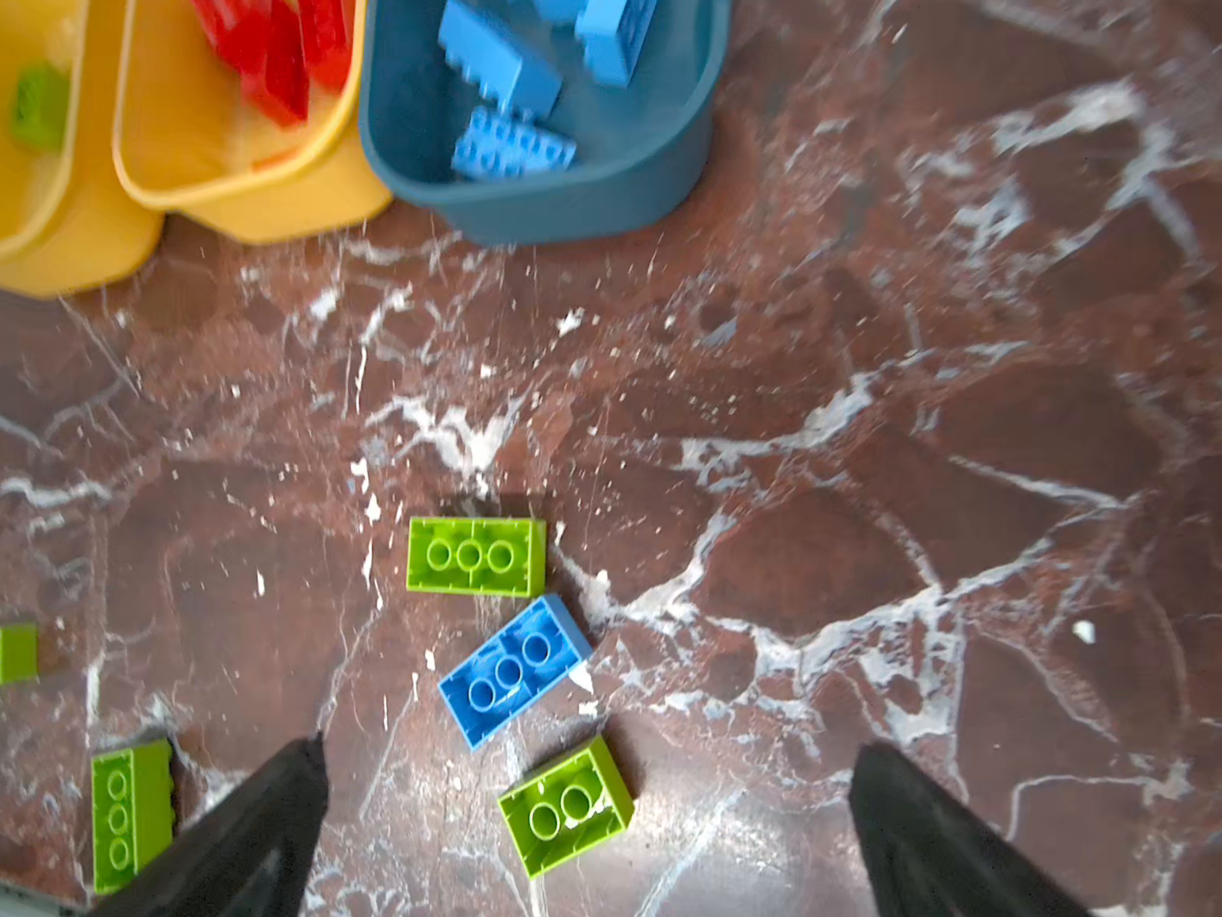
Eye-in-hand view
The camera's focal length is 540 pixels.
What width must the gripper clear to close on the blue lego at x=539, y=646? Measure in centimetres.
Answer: In reality, the blue lego at x=539, y=646 is 3.4 centimetres wide.
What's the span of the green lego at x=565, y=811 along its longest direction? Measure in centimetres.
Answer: The longest side of the green lego at x=565, y=811 is approximately 5.2 centimetres.
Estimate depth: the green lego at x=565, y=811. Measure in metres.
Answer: The camera sees the green lego at x=565, y=811 at a depth of 0.221 metres.
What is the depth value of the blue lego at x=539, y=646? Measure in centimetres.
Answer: In this image, the depth of the blue lego at x=539, y=646 is roughly 24.2 centimetres.
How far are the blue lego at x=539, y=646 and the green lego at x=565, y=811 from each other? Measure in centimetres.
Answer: Taking depth into account, the blue lego at x=539, y=646 and the green lego at x=565, y=811 are 6.2 centimetres apart.
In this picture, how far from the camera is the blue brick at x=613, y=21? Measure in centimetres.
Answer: Relative to the camera, the blue brick at x=613, y=21 sits at a depth of 25.1 centimetres.
